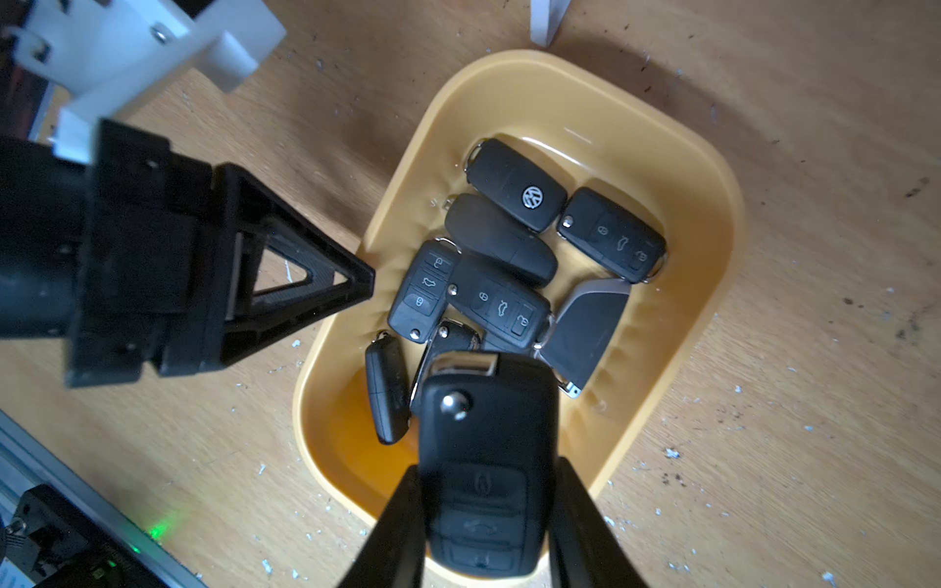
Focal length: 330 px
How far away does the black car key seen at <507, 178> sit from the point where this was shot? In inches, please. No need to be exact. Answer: Around 8 in
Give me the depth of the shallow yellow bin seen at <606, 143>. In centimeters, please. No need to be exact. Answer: Around 19 cm
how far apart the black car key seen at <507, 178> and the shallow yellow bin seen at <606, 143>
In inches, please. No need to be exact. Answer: Around 2 in
